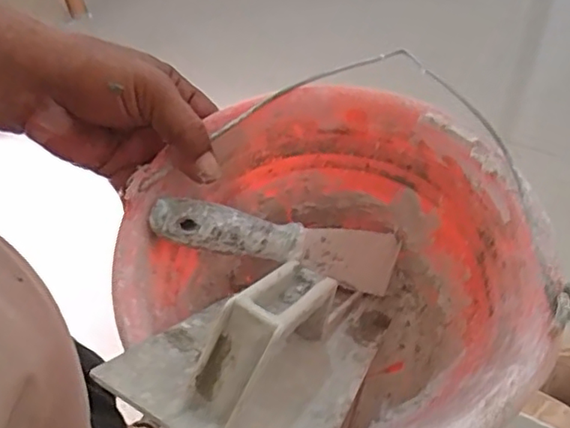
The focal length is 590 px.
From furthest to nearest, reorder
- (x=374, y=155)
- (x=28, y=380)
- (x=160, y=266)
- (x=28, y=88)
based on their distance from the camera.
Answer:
(x=374, y=155) > (x=160, y=266) > (x=28, y=88) > (x=28, y=380)

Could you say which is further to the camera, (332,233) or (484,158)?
(332,233)

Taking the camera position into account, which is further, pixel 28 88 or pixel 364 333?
pixel 364 333

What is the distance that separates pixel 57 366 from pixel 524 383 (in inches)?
10.02

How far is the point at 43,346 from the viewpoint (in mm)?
327

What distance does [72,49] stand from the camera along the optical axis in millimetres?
334

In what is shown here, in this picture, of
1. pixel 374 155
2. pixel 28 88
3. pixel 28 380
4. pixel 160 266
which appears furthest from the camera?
pixel 374 155

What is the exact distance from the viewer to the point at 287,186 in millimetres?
440

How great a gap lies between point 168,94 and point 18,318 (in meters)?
0.150

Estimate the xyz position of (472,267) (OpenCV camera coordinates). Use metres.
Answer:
(0.126, 0.036, 0.395)

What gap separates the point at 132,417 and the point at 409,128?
45.0 cm

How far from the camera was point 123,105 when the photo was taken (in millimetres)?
337

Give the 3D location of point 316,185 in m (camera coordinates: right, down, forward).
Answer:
(0.024, -0.021, 0.441)

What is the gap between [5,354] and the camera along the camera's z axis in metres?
0.295

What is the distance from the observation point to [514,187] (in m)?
0.344

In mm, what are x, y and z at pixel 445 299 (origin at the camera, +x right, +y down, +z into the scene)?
(117, 62, 431)

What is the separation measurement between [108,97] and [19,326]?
134 millimetres

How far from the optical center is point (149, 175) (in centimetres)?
35.7

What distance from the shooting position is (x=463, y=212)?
0.390 metres

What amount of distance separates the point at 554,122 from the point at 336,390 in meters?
1.799

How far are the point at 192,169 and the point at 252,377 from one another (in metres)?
0.140

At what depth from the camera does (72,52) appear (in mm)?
334

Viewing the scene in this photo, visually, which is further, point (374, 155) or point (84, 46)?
point (374, 155)
